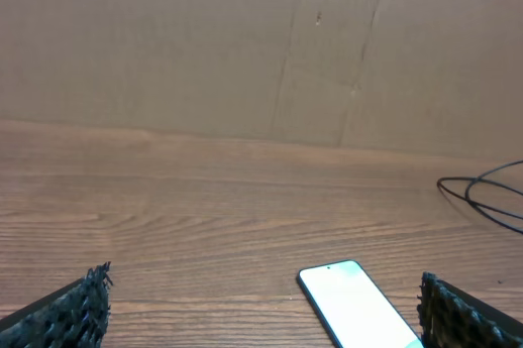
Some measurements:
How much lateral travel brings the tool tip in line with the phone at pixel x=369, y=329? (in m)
0.091 to the right
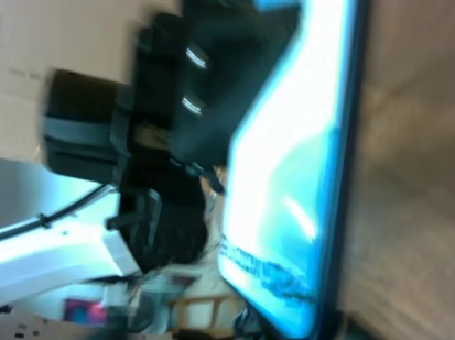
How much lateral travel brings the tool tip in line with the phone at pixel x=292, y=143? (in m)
0.014 to the right
